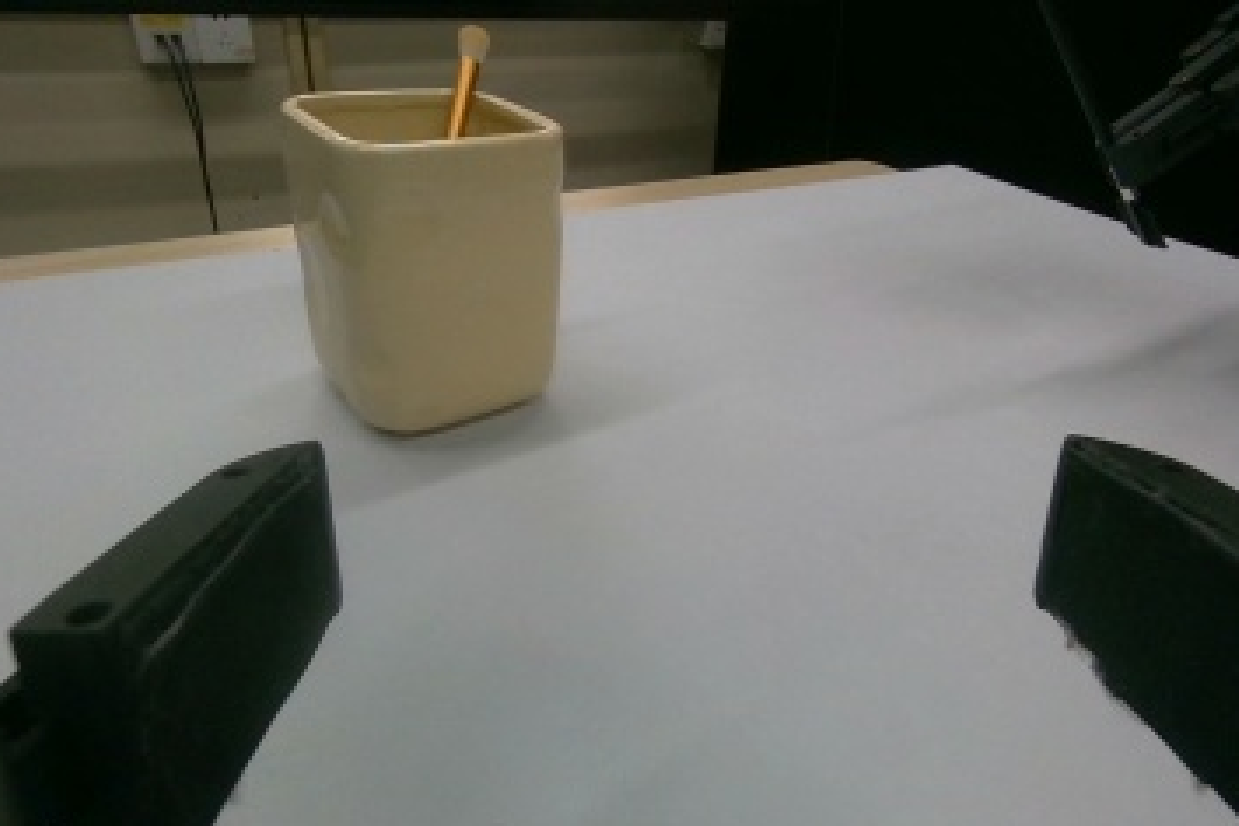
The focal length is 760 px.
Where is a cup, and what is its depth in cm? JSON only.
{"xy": [428, 253], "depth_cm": 25.0}
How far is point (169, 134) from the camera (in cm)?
126.4
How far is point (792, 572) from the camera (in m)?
0.25
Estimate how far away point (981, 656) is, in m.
0.22
